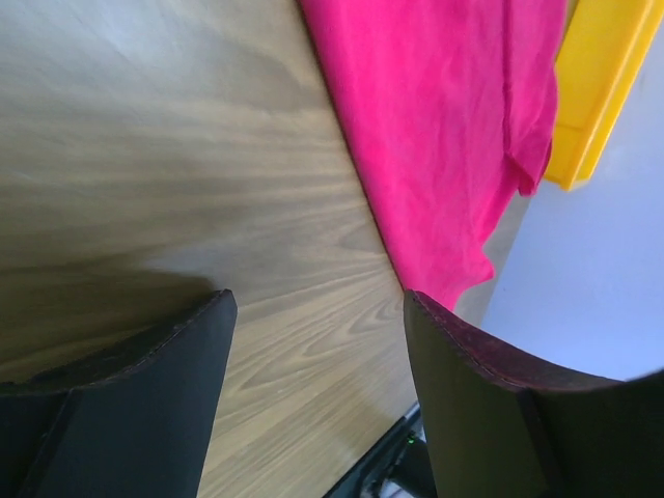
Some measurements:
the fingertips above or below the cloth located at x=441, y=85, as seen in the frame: Below.
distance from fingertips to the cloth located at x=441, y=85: 142 millimetres.
